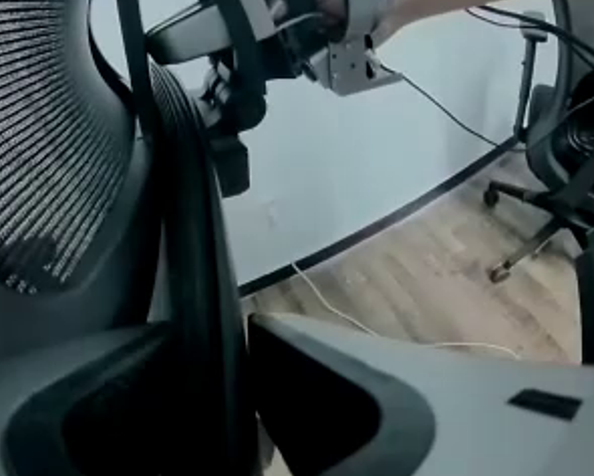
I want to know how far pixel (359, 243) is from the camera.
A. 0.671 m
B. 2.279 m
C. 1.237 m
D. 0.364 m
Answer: C
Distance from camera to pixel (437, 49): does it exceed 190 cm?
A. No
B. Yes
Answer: A
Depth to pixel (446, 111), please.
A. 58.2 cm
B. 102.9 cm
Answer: B
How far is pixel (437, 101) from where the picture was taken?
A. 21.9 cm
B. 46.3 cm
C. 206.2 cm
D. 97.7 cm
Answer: D
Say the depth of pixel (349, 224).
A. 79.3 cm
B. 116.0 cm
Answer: B
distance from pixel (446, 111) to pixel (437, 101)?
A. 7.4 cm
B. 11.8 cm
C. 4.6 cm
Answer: A
